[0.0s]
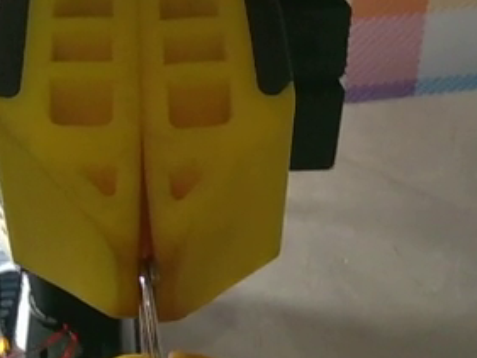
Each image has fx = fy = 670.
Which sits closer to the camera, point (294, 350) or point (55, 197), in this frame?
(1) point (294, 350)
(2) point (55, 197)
(2)
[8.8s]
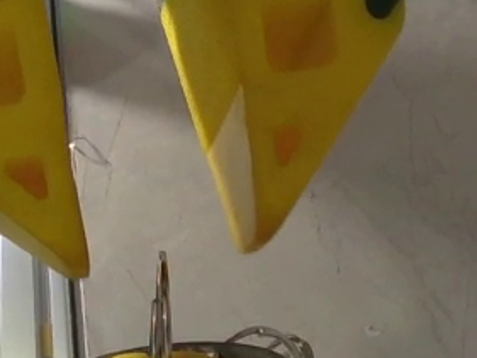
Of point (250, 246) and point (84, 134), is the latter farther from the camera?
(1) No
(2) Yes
(2)
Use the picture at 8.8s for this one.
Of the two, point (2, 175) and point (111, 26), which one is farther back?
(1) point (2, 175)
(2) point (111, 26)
(2)
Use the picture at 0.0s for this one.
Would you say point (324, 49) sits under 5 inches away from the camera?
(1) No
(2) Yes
(1)
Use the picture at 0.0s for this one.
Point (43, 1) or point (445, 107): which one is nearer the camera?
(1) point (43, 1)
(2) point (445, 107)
(1)
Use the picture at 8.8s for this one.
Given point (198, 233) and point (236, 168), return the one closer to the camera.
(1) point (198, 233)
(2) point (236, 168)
(2)
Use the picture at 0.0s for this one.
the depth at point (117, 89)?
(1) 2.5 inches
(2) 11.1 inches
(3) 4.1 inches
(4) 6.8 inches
(3)
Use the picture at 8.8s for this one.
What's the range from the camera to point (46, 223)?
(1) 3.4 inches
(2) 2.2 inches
(1)
